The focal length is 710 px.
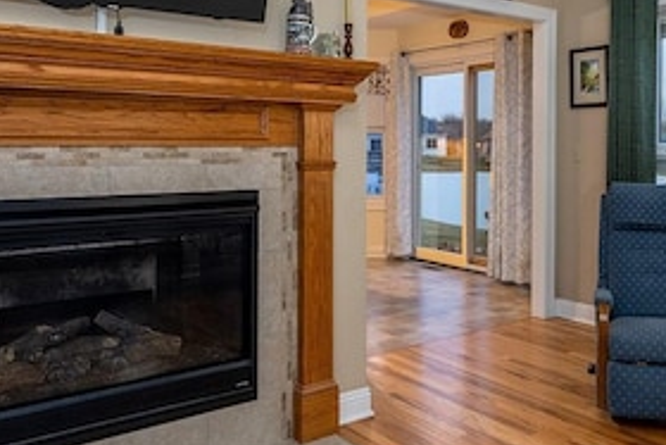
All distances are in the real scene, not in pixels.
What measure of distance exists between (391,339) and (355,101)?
1.88 meters

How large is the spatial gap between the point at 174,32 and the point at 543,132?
2.75 m

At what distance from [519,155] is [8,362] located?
4326mm

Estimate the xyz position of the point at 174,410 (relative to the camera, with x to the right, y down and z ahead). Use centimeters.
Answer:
(-53, 65, 271)

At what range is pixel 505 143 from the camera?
232 inches

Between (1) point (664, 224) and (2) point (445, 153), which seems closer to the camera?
(1) point (664, 224)

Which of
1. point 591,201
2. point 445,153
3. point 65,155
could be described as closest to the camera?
point 65,155

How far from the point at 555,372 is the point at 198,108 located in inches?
89.2

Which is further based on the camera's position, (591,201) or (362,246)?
(591,201)

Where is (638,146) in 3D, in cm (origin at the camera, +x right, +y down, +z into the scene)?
(180, -44, 390)

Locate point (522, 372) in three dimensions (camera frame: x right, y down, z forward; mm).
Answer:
(1001, 774, 3673)

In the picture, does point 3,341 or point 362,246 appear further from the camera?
point 362,246

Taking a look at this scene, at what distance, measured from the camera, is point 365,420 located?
317 centimetres

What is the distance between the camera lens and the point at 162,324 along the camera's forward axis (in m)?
2.74

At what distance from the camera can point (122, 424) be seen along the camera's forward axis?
2.62 m

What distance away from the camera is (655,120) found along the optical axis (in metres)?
3.89

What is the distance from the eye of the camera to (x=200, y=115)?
2673 millimetres

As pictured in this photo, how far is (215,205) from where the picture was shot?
107 inches

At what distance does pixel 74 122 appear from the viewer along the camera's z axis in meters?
2.45

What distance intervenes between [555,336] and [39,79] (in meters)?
3.23

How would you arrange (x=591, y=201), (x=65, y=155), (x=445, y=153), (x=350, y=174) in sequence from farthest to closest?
(x=445, y=153) → (x=591, y=201) → (x=350, y=174) → (x=65, y=155)

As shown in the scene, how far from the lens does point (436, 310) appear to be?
5.09 m

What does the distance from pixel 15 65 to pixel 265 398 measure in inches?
59.3
